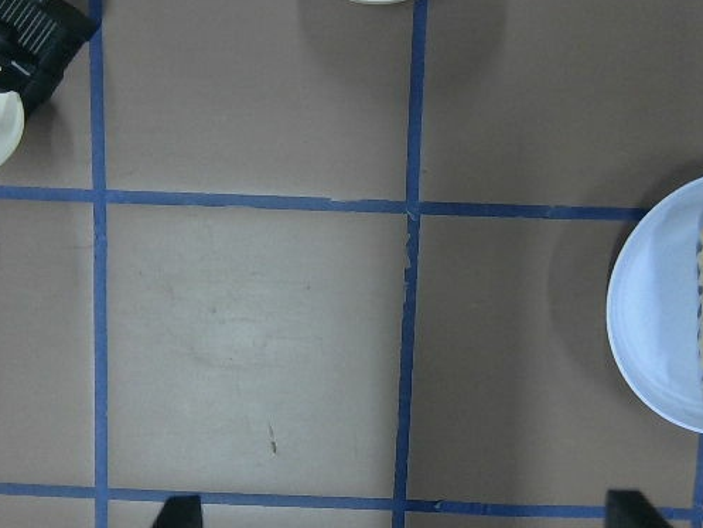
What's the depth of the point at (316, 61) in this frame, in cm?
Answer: That's 48.9 centimetres.
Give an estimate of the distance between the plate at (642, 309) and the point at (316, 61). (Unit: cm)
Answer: They're about 31.3 centimetres apart.
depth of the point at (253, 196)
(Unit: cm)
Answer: 50.1 centimetres, roughly.
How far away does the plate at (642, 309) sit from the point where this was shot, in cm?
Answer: Close to 50.7 centimetres.
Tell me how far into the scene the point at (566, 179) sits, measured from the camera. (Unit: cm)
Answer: Somewhere near 49.9 centimetres.
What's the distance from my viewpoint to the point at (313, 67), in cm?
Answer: Estimated at 48.9 centimetres.
